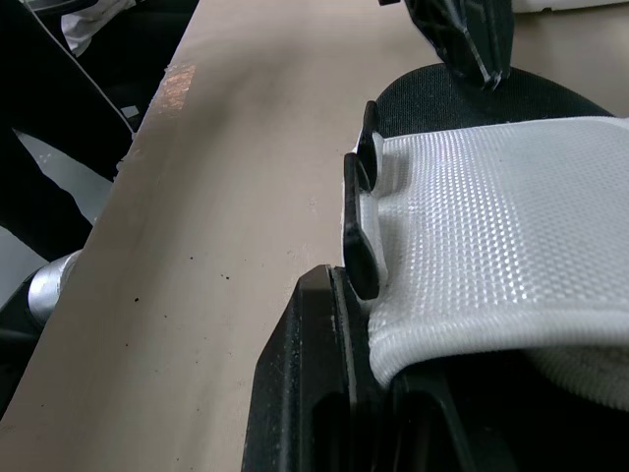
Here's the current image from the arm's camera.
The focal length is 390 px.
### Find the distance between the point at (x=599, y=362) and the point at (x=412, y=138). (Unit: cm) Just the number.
7.1

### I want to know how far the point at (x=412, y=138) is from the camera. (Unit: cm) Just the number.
10.9

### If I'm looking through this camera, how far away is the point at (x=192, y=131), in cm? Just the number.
22.1

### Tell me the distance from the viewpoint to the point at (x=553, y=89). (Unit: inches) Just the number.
4.8

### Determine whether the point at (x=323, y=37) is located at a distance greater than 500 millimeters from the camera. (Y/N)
N

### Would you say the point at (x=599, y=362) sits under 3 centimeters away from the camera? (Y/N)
N

